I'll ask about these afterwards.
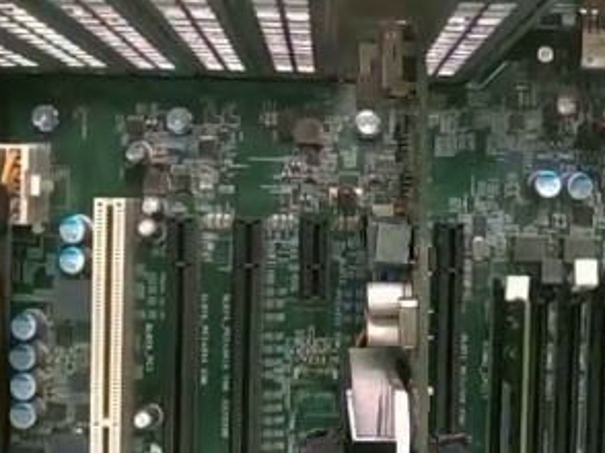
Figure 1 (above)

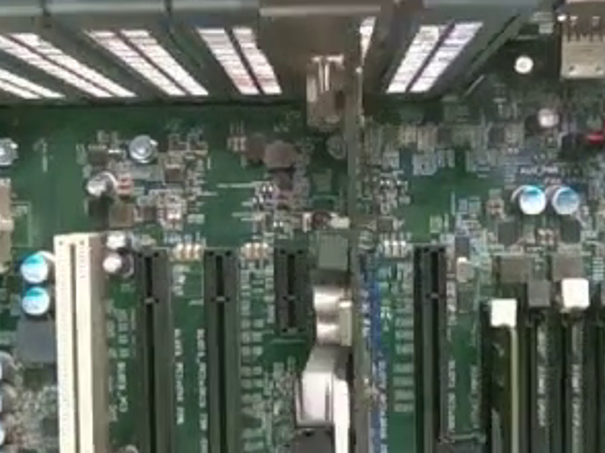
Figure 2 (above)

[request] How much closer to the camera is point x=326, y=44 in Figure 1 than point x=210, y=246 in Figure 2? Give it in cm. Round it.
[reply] 4 centimetres
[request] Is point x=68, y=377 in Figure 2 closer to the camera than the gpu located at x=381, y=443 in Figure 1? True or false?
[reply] false
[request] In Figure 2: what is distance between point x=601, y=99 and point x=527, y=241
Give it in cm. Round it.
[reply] 5 centimetres
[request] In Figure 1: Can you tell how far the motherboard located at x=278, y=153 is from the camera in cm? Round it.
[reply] 25 centimetres
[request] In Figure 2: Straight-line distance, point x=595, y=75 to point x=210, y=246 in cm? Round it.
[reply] 12 centimetres
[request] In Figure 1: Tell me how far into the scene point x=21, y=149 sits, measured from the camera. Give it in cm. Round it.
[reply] 23 centimetres
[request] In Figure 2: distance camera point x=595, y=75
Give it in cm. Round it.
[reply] 22 centimetres
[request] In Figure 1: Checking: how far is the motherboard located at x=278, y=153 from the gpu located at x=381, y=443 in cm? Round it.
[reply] 13 centimetres
